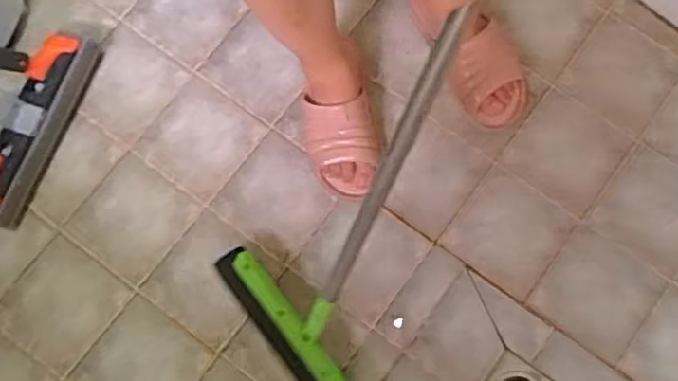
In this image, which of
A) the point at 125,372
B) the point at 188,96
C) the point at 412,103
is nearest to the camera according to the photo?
the point at 412,103

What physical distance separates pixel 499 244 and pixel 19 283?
67.1 centimetres

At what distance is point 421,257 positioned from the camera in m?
0.876

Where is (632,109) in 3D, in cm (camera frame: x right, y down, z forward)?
(43.3, -12.1, 89.4)

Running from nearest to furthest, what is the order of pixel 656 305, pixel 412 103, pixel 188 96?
pixel 412 103 < pixel 656 305 < pixel 188 96

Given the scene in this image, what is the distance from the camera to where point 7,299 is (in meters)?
0.941

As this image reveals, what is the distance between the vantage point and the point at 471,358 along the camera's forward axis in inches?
32.76

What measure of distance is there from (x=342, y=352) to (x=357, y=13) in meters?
0.514

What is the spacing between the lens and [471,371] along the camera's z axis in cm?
82.7

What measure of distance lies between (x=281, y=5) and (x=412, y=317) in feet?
1.420

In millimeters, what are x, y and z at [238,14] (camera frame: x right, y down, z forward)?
(-148, -266, 1015)

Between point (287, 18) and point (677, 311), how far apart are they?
620 millimetres

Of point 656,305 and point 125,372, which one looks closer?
point 656,305

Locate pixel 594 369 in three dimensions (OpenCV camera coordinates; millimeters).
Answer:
(342, 240, 798)

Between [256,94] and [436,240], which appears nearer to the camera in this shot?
[436,240]

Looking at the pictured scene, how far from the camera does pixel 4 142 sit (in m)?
0.957

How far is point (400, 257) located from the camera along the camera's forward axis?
0.875m

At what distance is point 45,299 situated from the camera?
93.6cm

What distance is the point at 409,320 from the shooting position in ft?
2.802

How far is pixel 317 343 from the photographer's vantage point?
79.3 cm

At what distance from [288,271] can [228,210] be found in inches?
4.98

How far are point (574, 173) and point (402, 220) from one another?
0.258m

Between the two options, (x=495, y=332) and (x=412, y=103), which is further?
(x=495, y=332)
